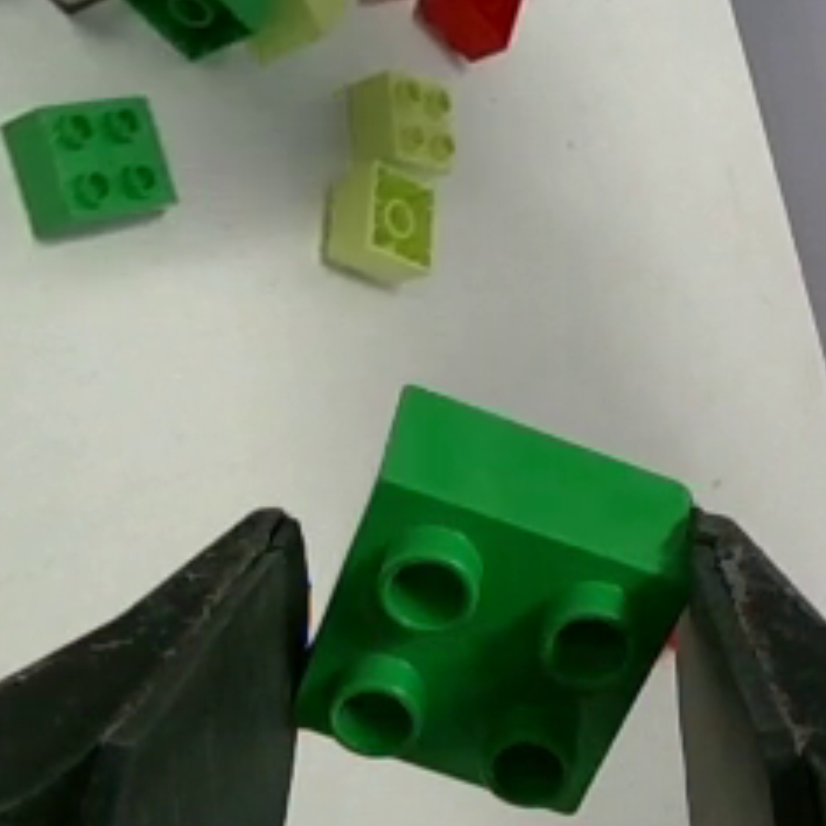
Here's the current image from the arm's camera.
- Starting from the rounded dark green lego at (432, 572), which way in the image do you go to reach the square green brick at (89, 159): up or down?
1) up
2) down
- 1
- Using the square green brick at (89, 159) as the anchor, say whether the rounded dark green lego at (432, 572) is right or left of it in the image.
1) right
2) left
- 1
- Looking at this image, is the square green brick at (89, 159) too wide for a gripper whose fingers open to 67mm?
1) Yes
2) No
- 2
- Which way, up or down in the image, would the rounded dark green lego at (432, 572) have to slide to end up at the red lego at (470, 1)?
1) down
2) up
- 2
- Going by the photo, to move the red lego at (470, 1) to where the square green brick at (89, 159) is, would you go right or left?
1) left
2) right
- 1
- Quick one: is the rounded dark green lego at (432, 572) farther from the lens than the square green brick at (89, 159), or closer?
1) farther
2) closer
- 2
